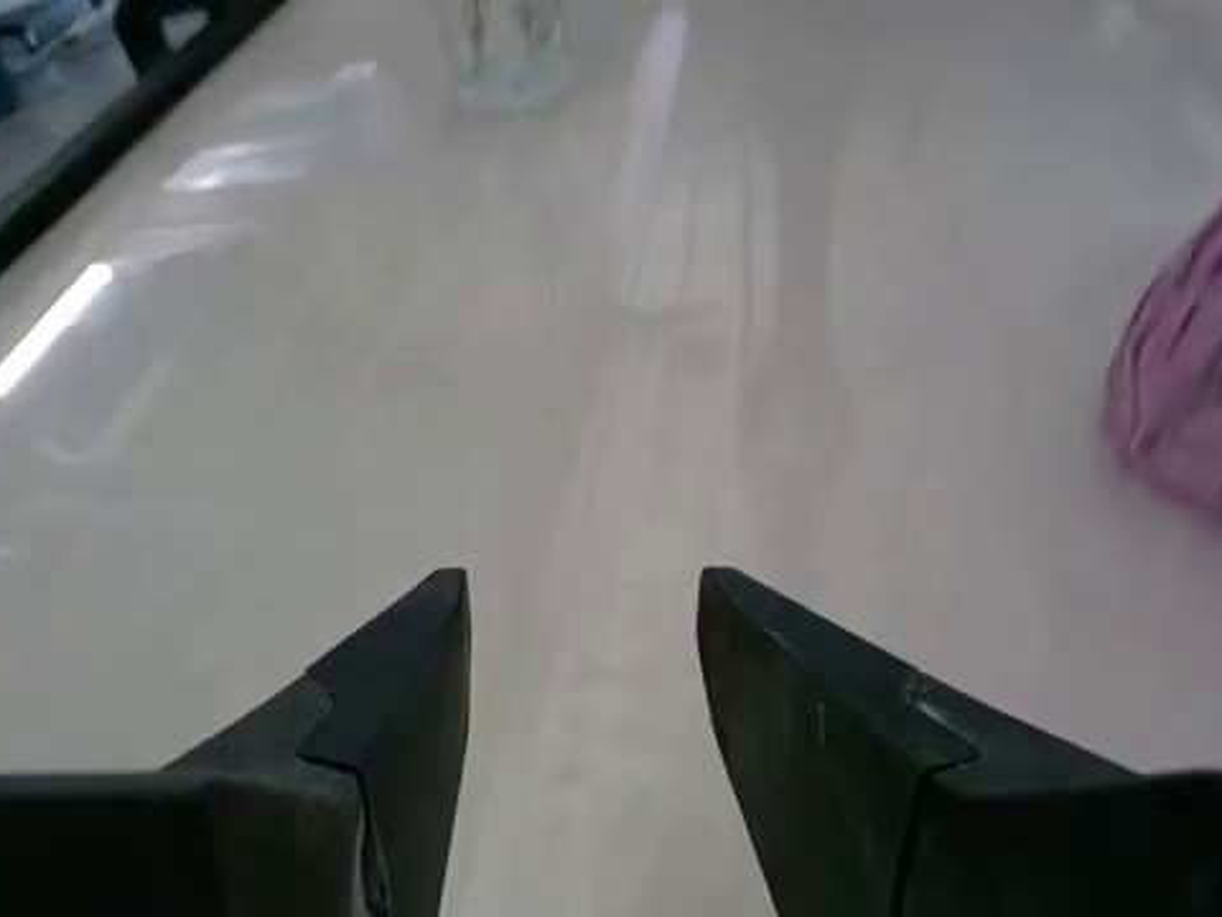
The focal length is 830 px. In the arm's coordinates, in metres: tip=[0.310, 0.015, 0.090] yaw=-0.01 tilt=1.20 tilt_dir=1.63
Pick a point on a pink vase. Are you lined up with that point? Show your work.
Pink vase: pixel (1207, 393)
Going straight down, the gripper lands at: (634, 880)
Error right in the image ≈ 0.137 m
Error up in the image ≈ 0.075 m
Image right, in the arm's axes = (cos(yaw), sin(yaw)) = (cos(-0.01), sin(-0.01)) = (1.000, -0.010)
Image up, in the arm's axes = (-sin(yaw), cos(yaw)) = (0.010, 1.000)
Move = error right × image right + error up × image up = 0.137 × (1.000, -0.010) + 0.075 × (0.010, 1.000) = (0.138, 0.074) m
New position = tip + move = (0.310, 0.015) + (0.138, 0.074) = (0.448, 0.089) m
Distance to move = √(0.138² + 0.074²) = 0.157 m
Lined up (within 0.02 m)? 0.157 ≥ 0.02, so no
